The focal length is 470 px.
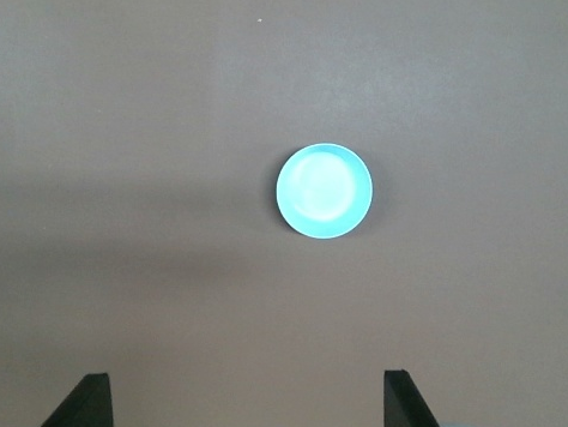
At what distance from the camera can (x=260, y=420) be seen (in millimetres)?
681

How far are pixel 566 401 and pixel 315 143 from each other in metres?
0.532

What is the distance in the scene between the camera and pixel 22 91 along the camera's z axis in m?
0.589

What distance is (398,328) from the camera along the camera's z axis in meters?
0.659

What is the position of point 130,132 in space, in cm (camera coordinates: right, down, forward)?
(-20.1, -10.6, 60.1)

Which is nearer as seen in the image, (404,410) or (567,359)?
(404,410)

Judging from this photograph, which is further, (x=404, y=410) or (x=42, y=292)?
(x=42, y=292)

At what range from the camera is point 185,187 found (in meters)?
0.616

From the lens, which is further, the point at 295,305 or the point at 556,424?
the point at 556,424

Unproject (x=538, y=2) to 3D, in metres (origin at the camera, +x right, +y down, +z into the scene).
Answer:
(0.321, -0.265, 0.580)

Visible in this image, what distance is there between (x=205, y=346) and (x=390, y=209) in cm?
32.1

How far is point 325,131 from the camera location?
60.6 cm

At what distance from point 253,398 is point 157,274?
230 millimetres

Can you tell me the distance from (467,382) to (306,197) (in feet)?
1.191

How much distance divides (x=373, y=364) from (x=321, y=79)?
40.3 centimetres

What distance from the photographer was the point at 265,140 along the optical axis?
60.7cm

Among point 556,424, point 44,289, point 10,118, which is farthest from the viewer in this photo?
point 556,424

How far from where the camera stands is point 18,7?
0.569 meters

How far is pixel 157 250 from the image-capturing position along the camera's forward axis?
63.1 centimetres

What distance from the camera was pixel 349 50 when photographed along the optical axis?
1.927 ft

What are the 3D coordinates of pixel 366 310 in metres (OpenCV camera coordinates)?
(0.115, 0.135, 0.653)

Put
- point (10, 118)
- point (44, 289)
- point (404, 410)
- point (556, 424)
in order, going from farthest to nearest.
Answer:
1. point (556, 424)
2. point (44, 289)
3. point (10, 118)
4. point (404, 410)

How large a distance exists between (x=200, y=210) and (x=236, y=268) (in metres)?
0.093
